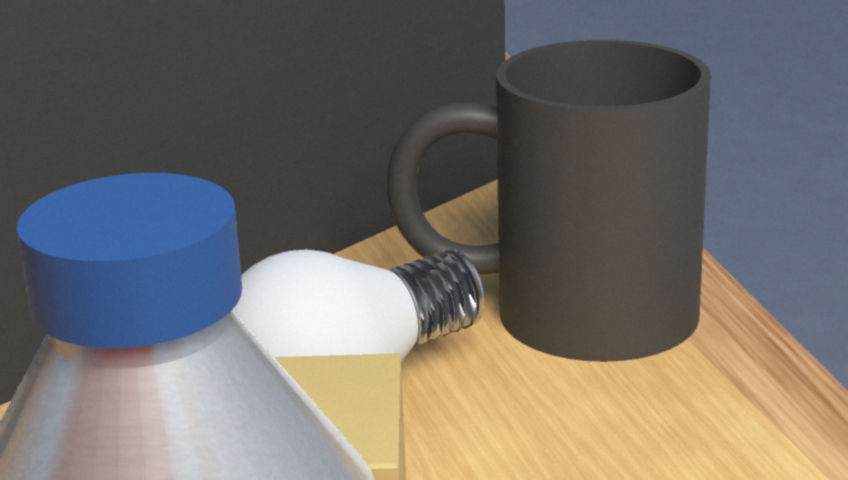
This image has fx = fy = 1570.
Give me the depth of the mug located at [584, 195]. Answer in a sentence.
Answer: The mug located at [584, 195] sits about 48cm away.
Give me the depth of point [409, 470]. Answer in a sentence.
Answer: Point [409, 470] sits about 45cm away.
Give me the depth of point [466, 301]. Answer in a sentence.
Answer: Point [466, 301] sits about 49cm away.
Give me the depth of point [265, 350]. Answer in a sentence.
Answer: Point [265, 350] sits about 23cm away.
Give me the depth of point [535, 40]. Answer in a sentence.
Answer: Point [535, 40] sits about 364cm away.
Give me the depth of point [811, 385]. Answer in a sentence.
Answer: Point [811, 385] sits about 49cm away.
